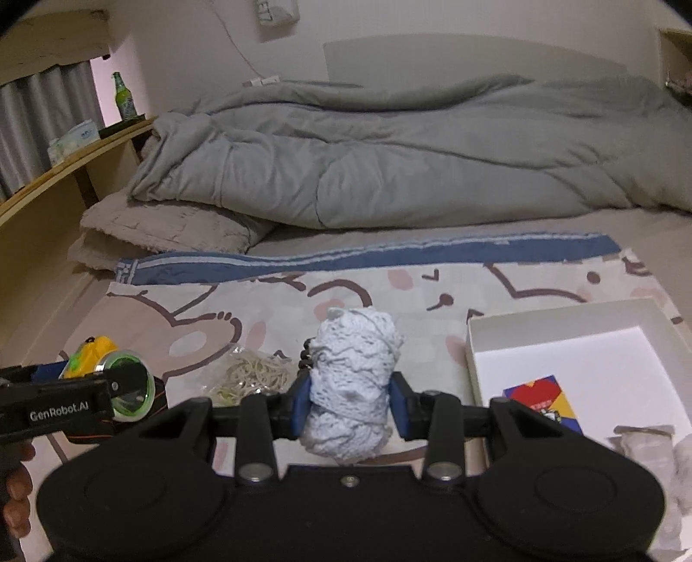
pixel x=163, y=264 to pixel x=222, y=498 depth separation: 48 cm.
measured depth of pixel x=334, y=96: 71 cm.
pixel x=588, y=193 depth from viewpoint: 52 cm.
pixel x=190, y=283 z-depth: 51 cm.
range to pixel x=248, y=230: 62 cm.
